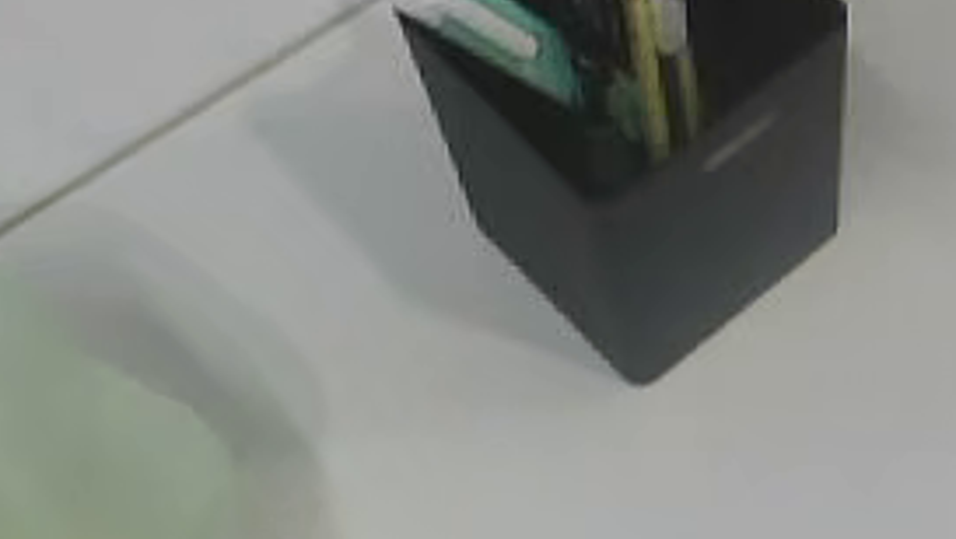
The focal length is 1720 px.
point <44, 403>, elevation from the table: 3.3 centimetres
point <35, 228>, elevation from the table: 0.0 centimetres
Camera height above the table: 42.0 centimetres
